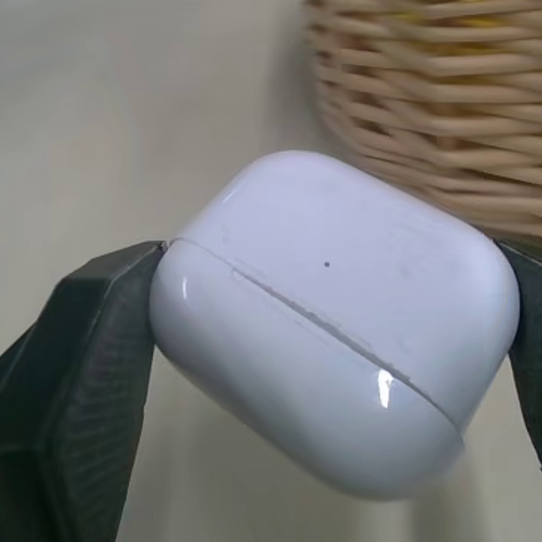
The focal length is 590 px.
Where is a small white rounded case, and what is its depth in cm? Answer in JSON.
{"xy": [339, 317], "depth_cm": 7.8}
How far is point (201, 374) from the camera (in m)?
0.083
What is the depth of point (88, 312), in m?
0.069
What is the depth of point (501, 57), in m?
0.133
